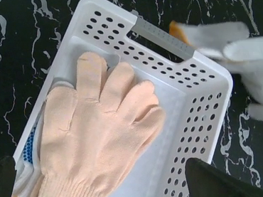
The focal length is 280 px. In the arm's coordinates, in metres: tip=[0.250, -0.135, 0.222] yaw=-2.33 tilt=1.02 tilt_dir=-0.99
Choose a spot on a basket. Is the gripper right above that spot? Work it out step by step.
Basket: at (202, 148)
Spot straight below the gripper: (47, 160)
Error right in the image ≈ 0.183 m
Error up in the image ≈ 0.015 m
Image right, in the arm's axes = (cos(yaw), sin(yaw)) = (cos(-2.33), sin(-2.33)) = (-0.688, -0.725)
Image up, in the arm's axes = (-sin(yaw), cos(yaw)) = (0.725, -0.688)
Move = error right × image right + error up × image up = 0.183 × (-0.688, -0.725) + 0.015 × (0.725, -0.688) = (-0.115, -0.143) m
New position = tip + move = (0.250, -0.135) + (-0.115, -0.143) = (0.135, -0.278) m
Length of the move = √((-0.115)² + (-0.143)²) = 0.184 m
Lined up (within 0.02 m)? 0.184 ≥ 0.02, so no
